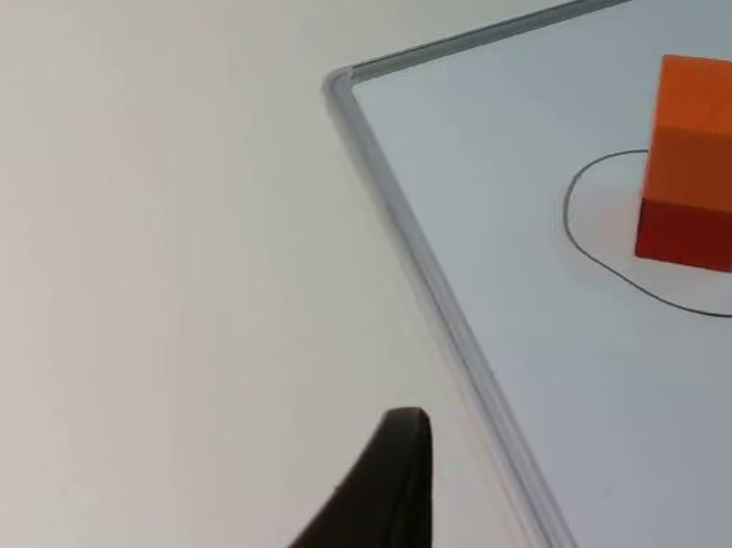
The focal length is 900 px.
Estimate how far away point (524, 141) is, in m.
0.539
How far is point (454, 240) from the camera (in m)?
0.491
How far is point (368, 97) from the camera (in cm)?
57.4
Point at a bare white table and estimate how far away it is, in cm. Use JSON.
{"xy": [178, 212], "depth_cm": 52.3}
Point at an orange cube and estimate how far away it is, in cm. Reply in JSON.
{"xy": [709, 131], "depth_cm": 39.6}
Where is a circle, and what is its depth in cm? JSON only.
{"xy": [588, 256], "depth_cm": 47.6}
